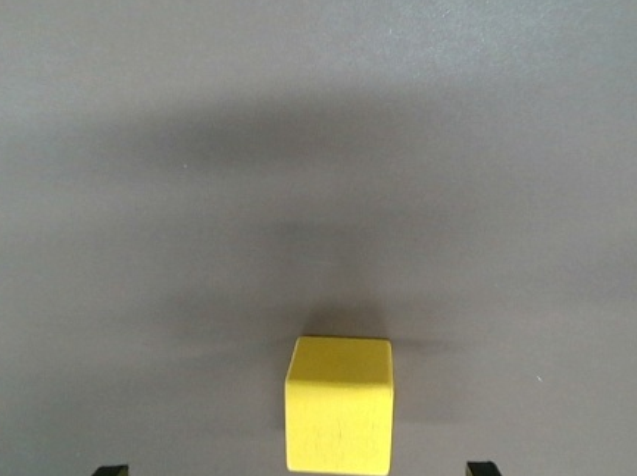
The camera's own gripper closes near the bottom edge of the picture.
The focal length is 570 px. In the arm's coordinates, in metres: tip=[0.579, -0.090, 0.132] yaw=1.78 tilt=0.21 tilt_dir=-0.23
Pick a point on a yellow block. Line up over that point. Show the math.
Yellow block: pixel (340, 388)
Spot straight below the gripper: (335, 302)
Offset right in the image ≈ 0.006 m
Offset up in the image ≈ -0.024 m
Image right, in the arm's axes = (cos(yaw), sin(yaw)) = (cos(1.78), sin(1.78)) = (-0.208, 0.978)
Image up, in the arm's axes = (-sin(yaw), cos(yaw)) = (-0.978, -0.208)
Move = offset right × image right + offset up × image up = 0.006 × (-0.208, 0.978) + (-0.024) × (-0.978, -0.208) = (0.022, 0.011) m
New position = tip + move = (0.579, -0.090) + (0.022, 0.011) = (0.601, -0.079) m
Length of the move = √(0.022² + 0.011²) = 0.025 m
Lined up to begin with (within 0.02 m)? 0.025 ≥ 0.02, so no
